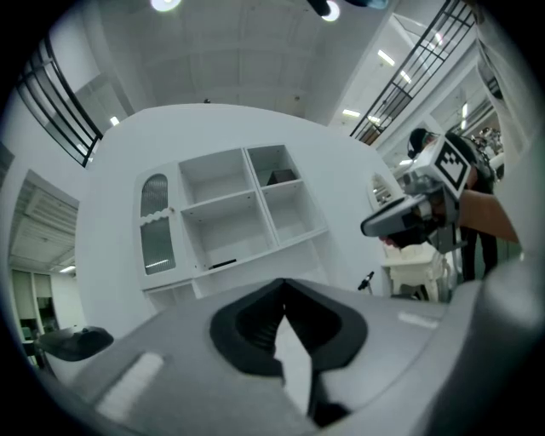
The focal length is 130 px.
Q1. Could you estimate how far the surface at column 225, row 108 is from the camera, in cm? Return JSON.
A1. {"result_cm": 122.9}

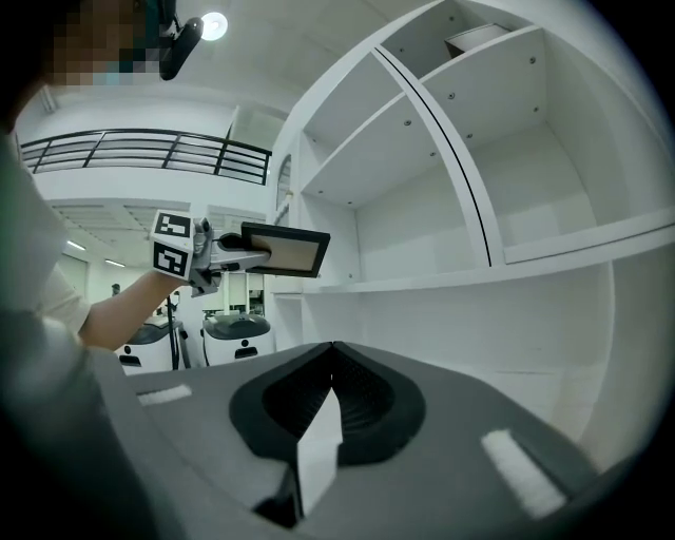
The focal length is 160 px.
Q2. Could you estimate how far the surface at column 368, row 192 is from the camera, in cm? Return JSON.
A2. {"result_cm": 50.8}

